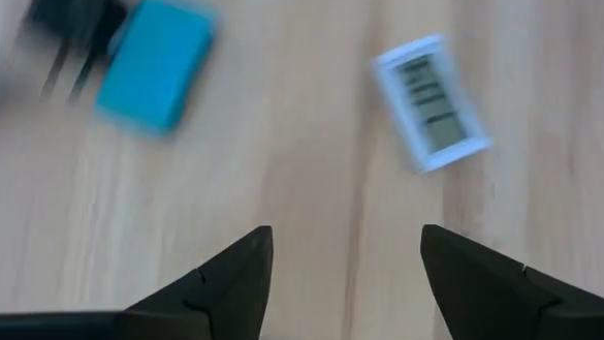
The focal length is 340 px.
**Question:** Estimate the distance from the camera to the spot at pixel (226, 256). (in cm) Leave out the unit.
**Answer:** 8.2

**Question:** The spot at pixel (452, 128) — depth, in cm? Leave out the unit.
**Answer:** 16.1

**Question:** How far away does the spot at pixel (289, 257) sit from the point where this was shot, in cm? Leave out the unit.
**Answer:** 17.0

**Question:** So how far away from us is the spot at pixel (535, 63) in this picture, in cm? Leave out the unit.
**Answer:** 17.8

**Question:** What distance separates the spot at pixel (356, 234) from the camera, in cm? Leave out the unit.
**Answer:** 17.1

**Question:** From this vantage point, how far off is the spot at pixel (494, 140), in cm? Leave out the unit.
**Answer:** 17.5

**Question:** What depth does the camera see the spot at pixel (102, 268) at, in cm? Leave out the unit.
**Answer:** 16.8

